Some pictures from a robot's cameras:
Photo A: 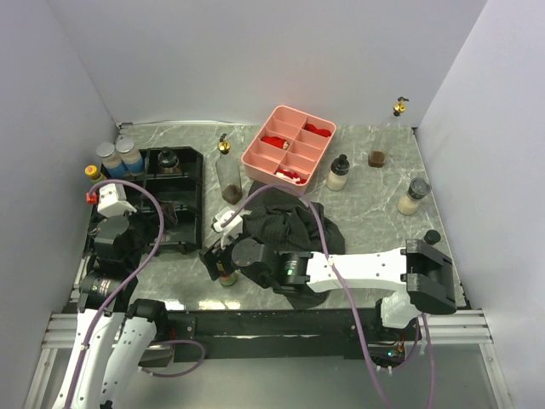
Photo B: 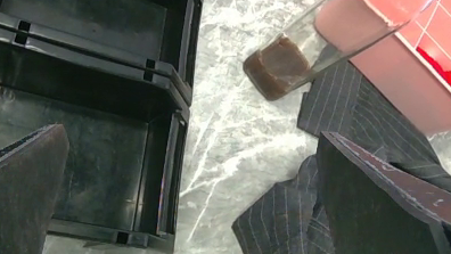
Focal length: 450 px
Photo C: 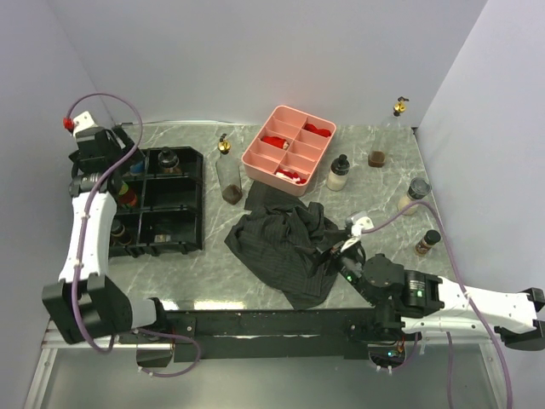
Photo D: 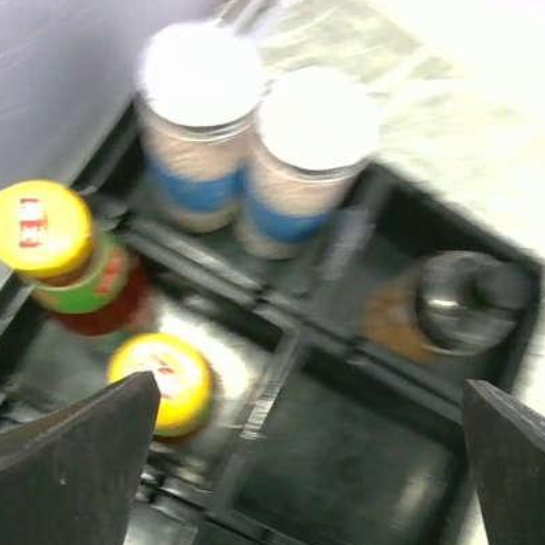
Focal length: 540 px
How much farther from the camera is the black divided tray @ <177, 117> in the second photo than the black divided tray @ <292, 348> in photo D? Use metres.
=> 0.050 m
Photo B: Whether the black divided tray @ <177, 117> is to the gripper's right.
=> No
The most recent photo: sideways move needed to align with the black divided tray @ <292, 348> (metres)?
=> Left 0.018 m
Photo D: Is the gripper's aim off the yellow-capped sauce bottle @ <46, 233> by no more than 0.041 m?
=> No
